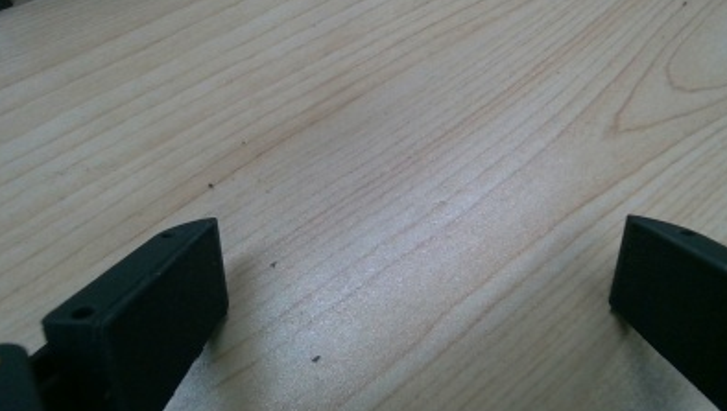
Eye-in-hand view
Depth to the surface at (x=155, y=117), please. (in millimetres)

118

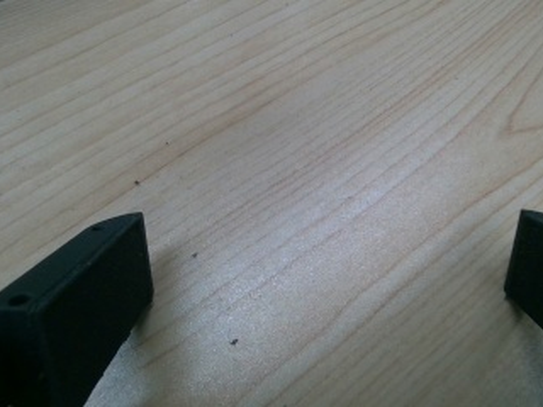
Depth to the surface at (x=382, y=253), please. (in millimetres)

96

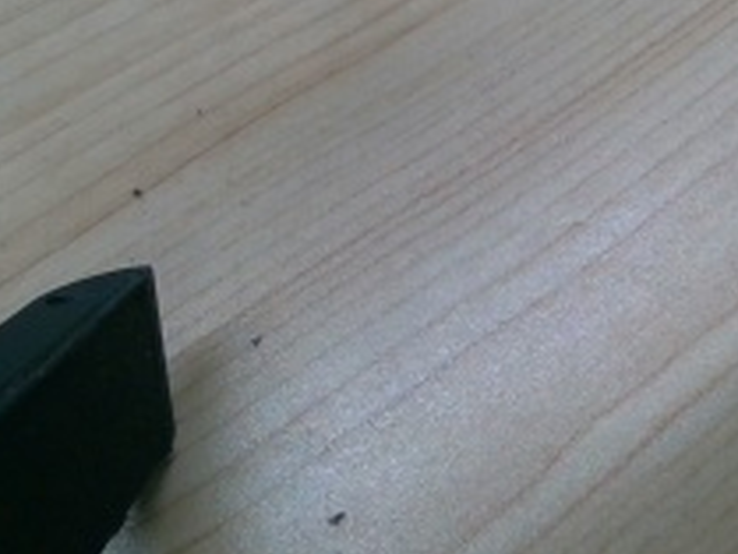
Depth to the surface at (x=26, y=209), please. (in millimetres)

112

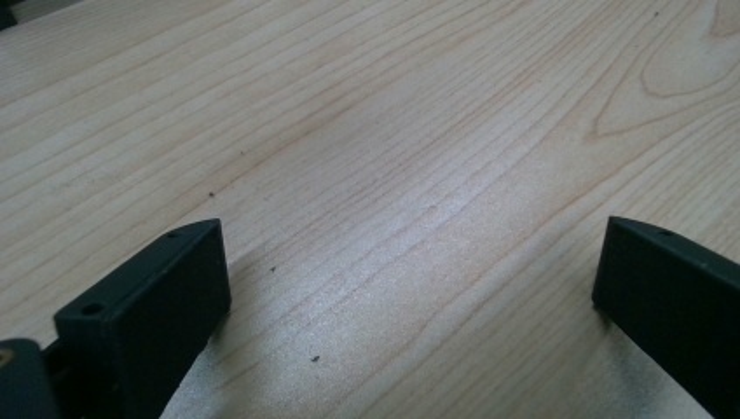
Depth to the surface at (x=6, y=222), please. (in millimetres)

100

